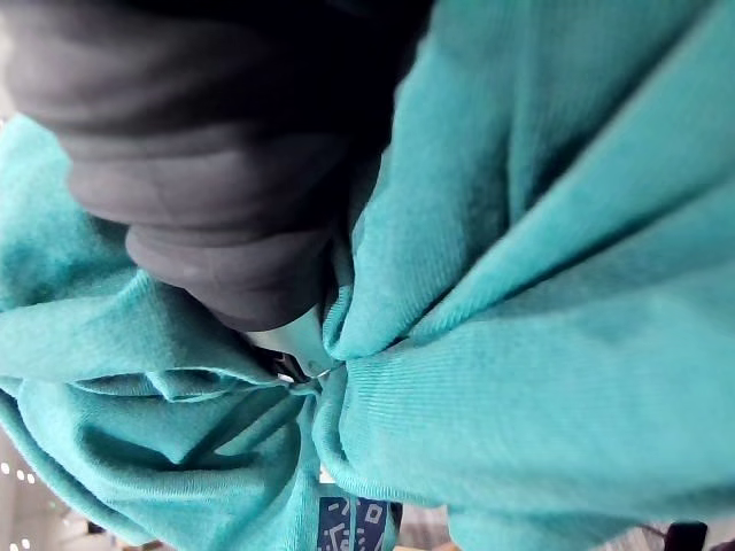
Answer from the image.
Tell me the distance between the camera and the teal folds located at (x=539, y=346). Roughly is fine.

That's 5 cm.

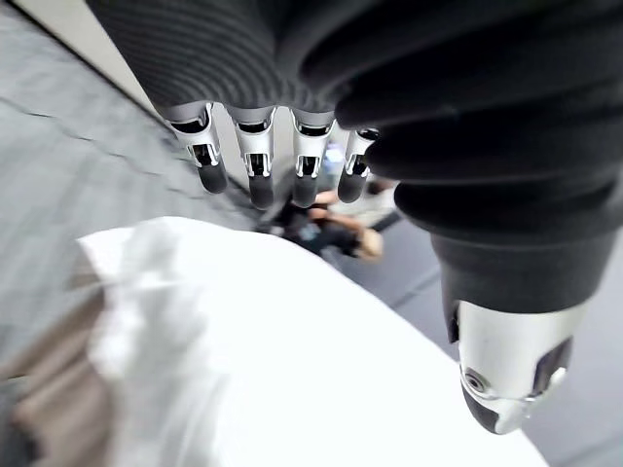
Tell me the distance between the camera and the point at (x=487, y=406). Roughly is fine.

That's 10 cm.

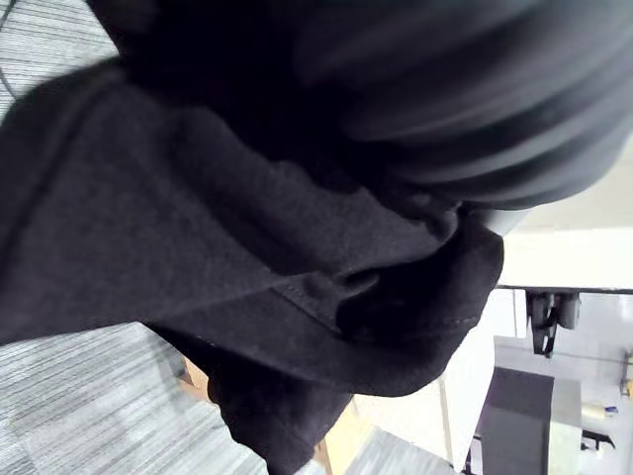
Tell me the distance between the camera and the point at (x=226, y=252). Roughly is fine.

That's 6 cm.

